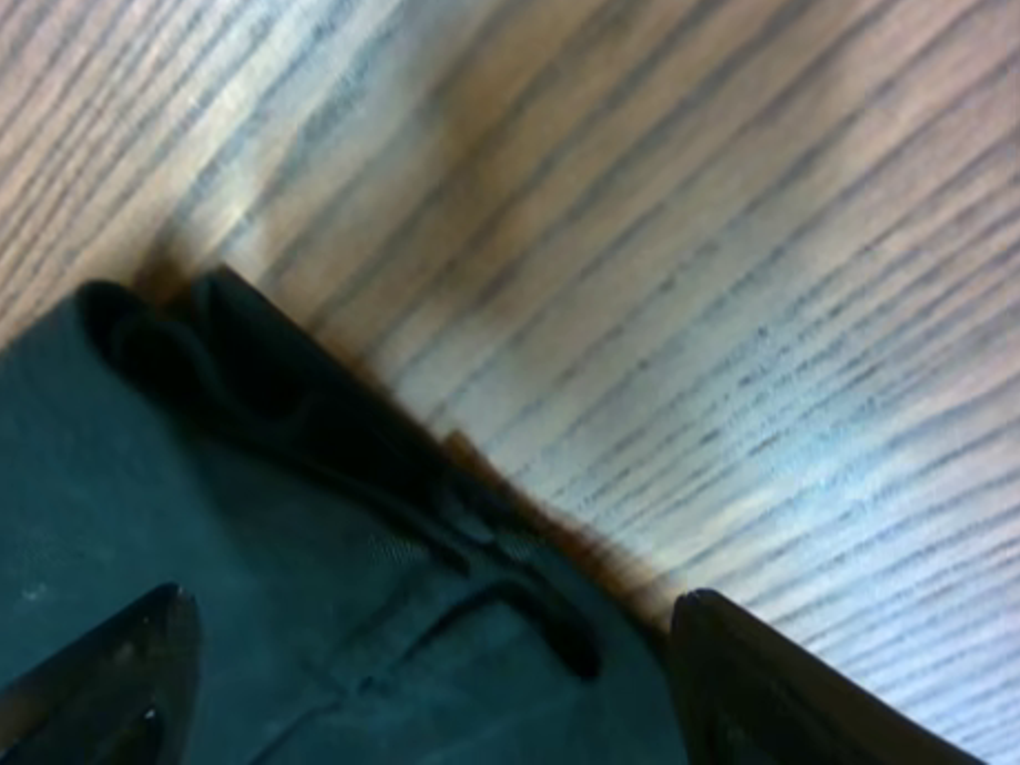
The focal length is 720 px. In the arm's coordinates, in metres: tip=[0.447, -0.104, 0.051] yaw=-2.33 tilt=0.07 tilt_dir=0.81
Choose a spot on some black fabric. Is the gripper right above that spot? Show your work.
Black fabric: pixel (160, 451)
Spot straight below the gripper: (452, 421)
Gap right in the picture ≈ -0.058 m
Gap up in the picture ≈ -0.006 m
Picture right, in the arm's axes = (cos(yaw), sin(yaw)) = (cos(-2.33), sin(-2.33)) = (-0.688, -0.725)
Picture up, in the arm's axes = (-sin(yaw), cos(yaw)) = (0.725, -0.688)
Move = gap right * picture right + gap up * picture up = -0.058 * (-0.688, -0.725) + (-0.006) * (0.725, -0.688) = (0.036, 0.046) m
New position = tip + move = (0.447, -0.104) + (0.036, 0.046) = (0.483, -0.058) m
Distance to move = sqrt(0.036^2 + 0.046^2) = 0.058 m
Lined up (within 0.02 m)? 0.058 >= 0.02, so no
